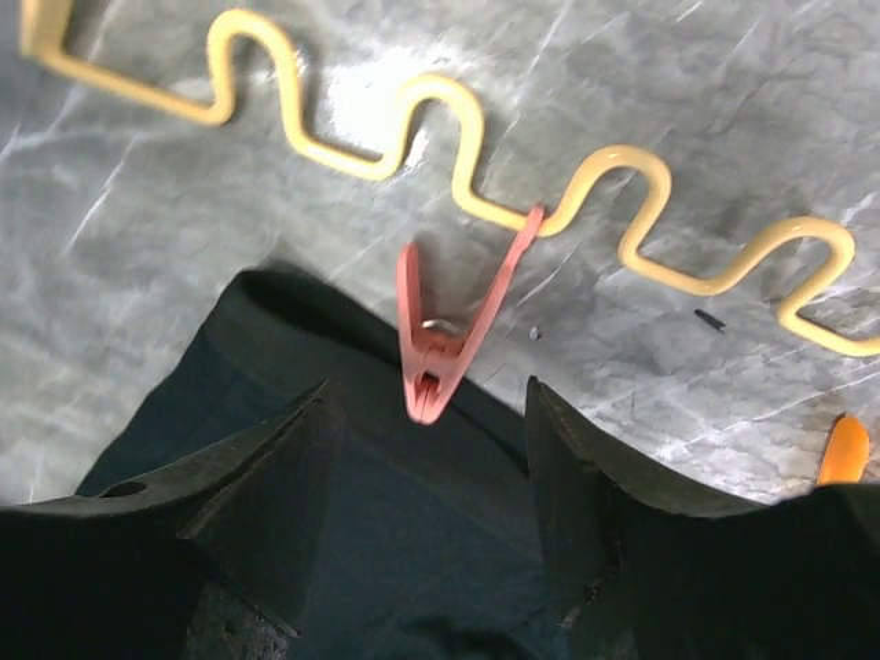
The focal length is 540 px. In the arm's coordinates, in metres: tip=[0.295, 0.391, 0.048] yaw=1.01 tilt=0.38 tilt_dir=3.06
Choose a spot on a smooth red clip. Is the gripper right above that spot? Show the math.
Smooth red clip: pixel (435, 358)
Going straight down, the gripper lands at: (443, 358)
Error right in the image ~ -0.003 m
Error up in the image ~ 0.001 m
Image right, in the arm's axes = (cos(yaw), sin(yaw)) = (cos(1.01), sin(1.01)) = (0.532, 0.847)
Image up, in the arm's axes = (-sin(yaw), cos(yaw)) = (-0.847, 0.532)
Move = error right * image right + error up * image up = -0.003 * (0.532, 0.847) + 0.001 * (-0.847, 0.532) = (-0.002, -0.002) m
Goal = tip + move = (0.295, 0.391) + (-0.002, -0.002) = (0.293, 0.389) m
Length of the move = sqrt((-0.002)**2 + (-0.002)**2) = 0.003 m
Lined up (within 0.02 m)? 0.003 < 0.02, so yes
